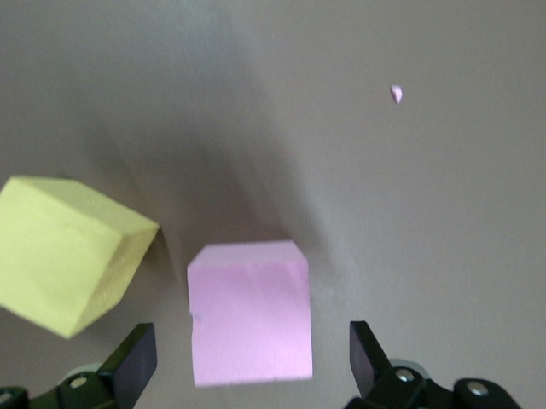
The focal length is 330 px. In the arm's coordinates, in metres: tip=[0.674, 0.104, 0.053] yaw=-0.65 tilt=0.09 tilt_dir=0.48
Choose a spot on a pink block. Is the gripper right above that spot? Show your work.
Pink block: at (249, 324)
Going straight down, the gripper lands at: (253, 324)
Offset right in the picture ≈ -0.001 m
Offset up in the picture ≈ 0.000 m
Picture right, in the arm's axes = (cos(yaw), sin(yaw)) = (cos(-0.65), sin(-0.65)) = (0.796, -0.605)
Picture up, in the arm's axes = (-sin(yaw), cos(yaw)) = (0.605, 0.796)
Move = offset right · picture right + offset up · picture up = -0.001 · (0.796, -0.605) + 0.000 · (0.605, 0.796) = (-0.001, 0.001) m
Target = tip + move = (0.674, 0.104) + (-0.001, 0.001) = (0.673, 0.105) m
Length of the move = √((-0.001)² + 0.001²) = 0.001 m
Lined up (within 0.02 m)? 0.001 < 0.02, so yes
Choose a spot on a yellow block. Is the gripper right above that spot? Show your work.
Yellow block: at (69, 250)
Going straight down, the gripper lands at: (253, 324)
Offset right in the picture ≈ -0.090 m
Offset up in the picture ≈ 0.039 m
Picture right, in the arm's axes = (cos(yaw), sin(yaw)) = (cos(-0.65), sin(-0.65)) = (0.796, -0.605)
Picture up, in the arm's axes = (-sin(yaw), cos(yaw)) = (0.605, 0.796)
Move = offset right · picture right + offset up · picture up = -0.090 · (0.796, -0.605) + 0.039 · (0.605, 0.796) = (-0.048, 0.085) m
Target = tip + move = (0.674, 0.104) + (-0.048, 0.085) = (0.626, 0.189) m
Length of the move = √((-0.048)² + 0.085²) = 0.098 m
Lined up (within 0.02 m)? 0.098 ≥ 0.02, so no
